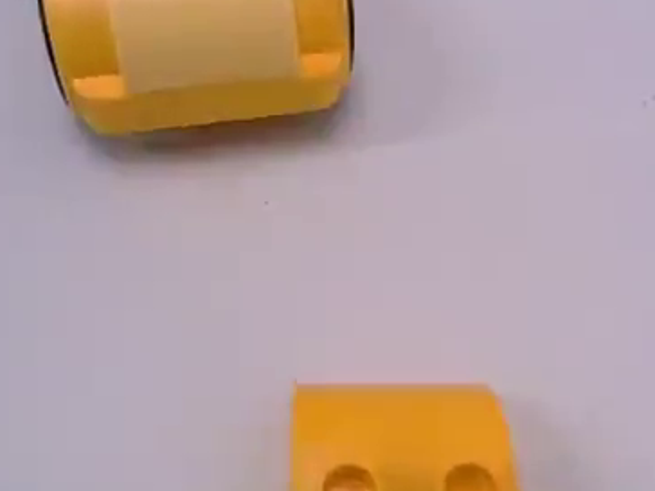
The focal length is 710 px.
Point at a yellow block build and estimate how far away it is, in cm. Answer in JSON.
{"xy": [197, 8], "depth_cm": 12.3}
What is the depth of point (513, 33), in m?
0.18
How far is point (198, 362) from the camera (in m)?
0.13
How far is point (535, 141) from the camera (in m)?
0.16
